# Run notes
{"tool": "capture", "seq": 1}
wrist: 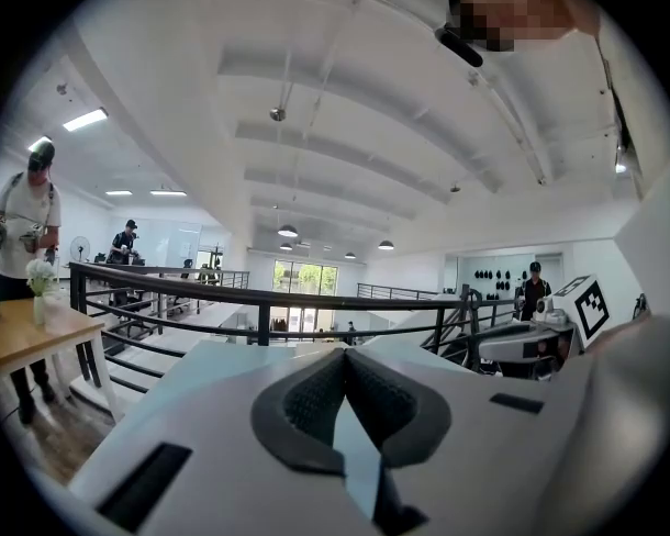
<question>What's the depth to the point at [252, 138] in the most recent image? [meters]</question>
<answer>about 2.52 m</answer>
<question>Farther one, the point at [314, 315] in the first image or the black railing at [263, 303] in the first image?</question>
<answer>the point at [314, 315] in the first image</answer>
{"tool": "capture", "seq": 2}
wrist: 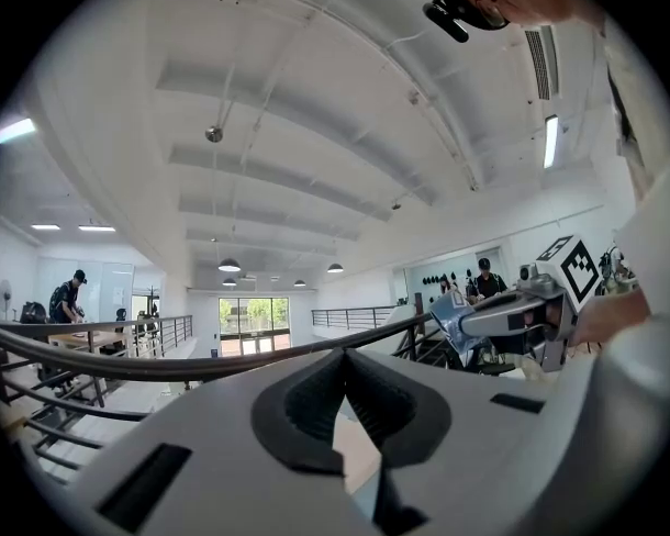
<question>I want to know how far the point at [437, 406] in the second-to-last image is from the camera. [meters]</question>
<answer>about 0.04 m</answer>
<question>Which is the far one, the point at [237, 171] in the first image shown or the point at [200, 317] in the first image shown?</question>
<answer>the point at [237, 171] in the first image shown</answer>
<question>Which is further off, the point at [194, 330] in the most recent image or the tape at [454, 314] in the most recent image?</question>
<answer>the point at [194, 330] in the most recent image</answer>
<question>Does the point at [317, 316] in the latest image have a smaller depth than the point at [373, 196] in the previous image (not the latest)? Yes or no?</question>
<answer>no</answer>
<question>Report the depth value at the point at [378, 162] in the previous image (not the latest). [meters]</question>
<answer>about 3.21 m</answer>
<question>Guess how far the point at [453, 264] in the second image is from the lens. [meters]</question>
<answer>about 4.79 m</answer>
